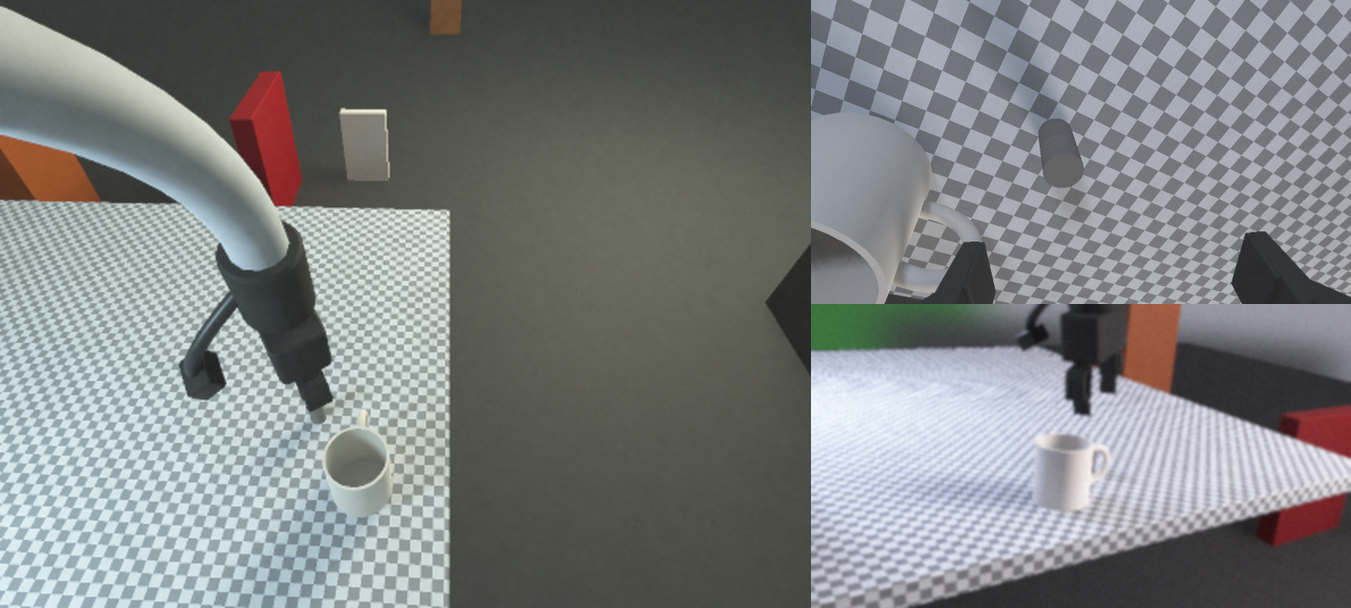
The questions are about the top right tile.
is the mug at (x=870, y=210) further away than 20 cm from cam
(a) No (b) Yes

(a)

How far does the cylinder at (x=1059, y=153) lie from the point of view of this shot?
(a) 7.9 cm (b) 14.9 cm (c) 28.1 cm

(b)

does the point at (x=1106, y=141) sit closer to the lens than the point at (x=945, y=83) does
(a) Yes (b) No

(b)

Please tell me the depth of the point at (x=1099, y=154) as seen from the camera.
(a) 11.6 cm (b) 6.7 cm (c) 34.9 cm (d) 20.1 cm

(d)

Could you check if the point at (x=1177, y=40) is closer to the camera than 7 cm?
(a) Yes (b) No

(b)

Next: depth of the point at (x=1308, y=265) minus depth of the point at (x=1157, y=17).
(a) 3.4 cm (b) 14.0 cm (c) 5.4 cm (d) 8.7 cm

(b)

